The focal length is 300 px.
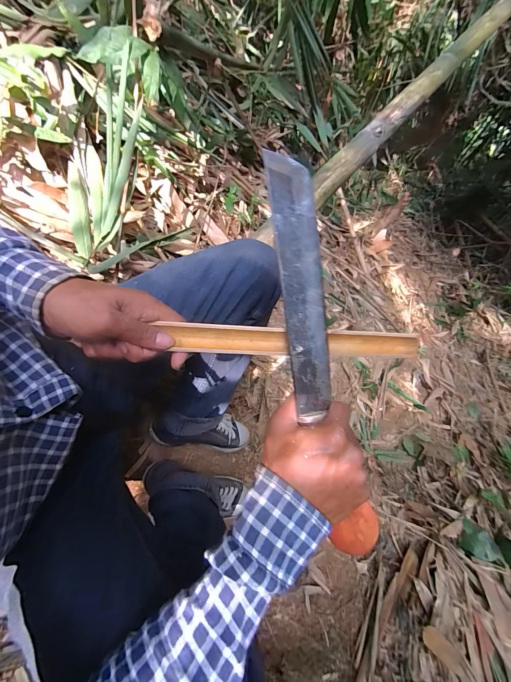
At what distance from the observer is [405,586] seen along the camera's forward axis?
73.4 centimetres

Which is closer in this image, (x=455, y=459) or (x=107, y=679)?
(x=107, y=679)

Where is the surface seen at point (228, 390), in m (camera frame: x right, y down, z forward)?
(-0.056, 0.106, 0.648)

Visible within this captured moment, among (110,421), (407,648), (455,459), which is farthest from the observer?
(455,459)

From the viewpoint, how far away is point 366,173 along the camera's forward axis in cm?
218.3

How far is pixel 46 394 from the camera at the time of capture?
1.060 ft

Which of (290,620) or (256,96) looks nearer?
(290,620)

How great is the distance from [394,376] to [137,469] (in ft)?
4.280

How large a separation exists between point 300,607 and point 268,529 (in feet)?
2.146

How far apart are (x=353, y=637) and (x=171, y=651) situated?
0.646m

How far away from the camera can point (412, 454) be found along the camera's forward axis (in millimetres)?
1224

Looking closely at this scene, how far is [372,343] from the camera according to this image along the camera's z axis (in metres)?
0.307

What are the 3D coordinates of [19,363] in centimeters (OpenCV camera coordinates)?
(-25.3, 2.4, 32.9)

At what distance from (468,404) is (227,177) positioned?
171.5 cm

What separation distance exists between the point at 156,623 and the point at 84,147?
35.64 inches

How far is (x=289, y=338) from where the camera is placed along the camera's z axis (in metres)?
0.281

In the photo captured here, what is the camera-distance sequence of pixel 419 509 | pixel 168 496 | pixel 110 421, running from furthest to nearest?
1. pixel 419 509
2. pixel 168 496
3. pixel 110 421

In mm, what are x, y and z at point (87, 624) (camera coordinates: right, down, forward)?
(-159, 269, 291)

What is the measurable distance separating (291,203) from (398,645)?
89.6 cm

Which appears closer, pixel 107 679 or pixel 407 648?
pixel 107 679

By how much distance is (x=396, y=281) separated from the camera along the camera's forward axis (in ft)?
6.640

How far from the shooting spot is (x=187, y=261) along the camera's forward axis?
470 mm

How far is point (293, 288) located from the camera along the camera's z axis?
28.2 centimetres
